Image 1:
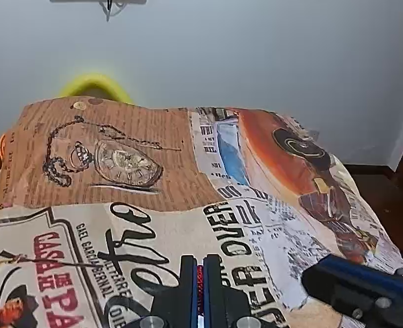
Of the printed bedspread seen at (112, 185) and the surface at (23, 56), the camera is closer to the printed bedspread seen at (112, 185).
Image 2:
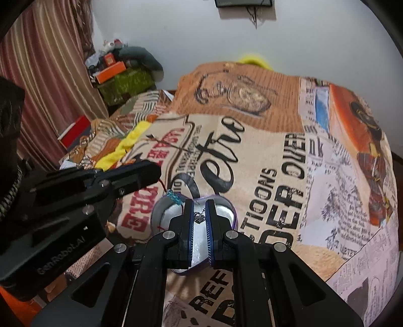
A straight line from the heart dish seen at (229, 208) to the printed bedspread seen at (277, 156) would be 12.9 centimeters long.
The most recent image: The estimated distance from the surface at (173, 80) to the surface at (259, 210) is 157.6 centimeters.
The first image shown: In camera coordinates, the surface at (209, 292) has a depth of 9.5 centimeters.
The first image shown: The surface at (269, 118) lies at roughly 80.5 centimeters from the camera.
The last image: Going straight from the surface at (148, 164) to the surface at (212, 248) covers 7.7 centimeters.
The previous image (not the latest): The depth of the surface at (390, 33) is 148.1 centimeters.
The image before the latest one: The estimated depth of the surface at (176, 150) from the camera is 67.8 centimeters.
